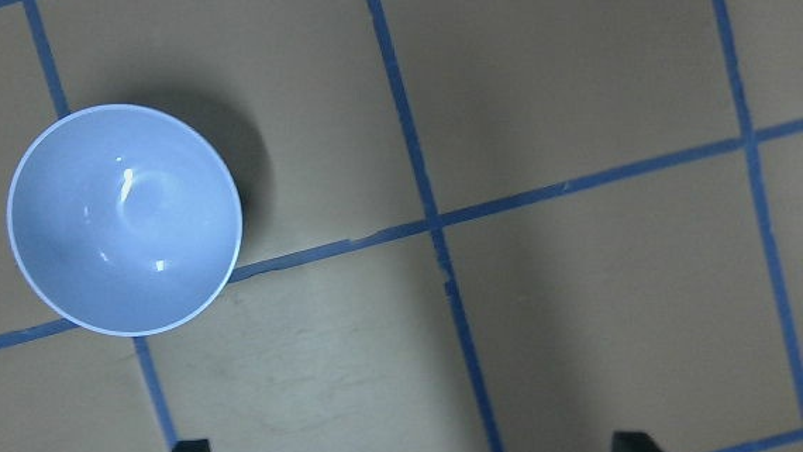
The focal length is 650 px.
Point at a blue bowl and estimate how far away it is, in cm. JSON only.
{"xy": [124, 214], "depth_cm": 47.9}
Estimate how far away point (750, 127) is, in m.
0.484
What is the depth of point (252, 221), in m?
0.490
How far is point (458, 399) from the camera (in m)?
0.504
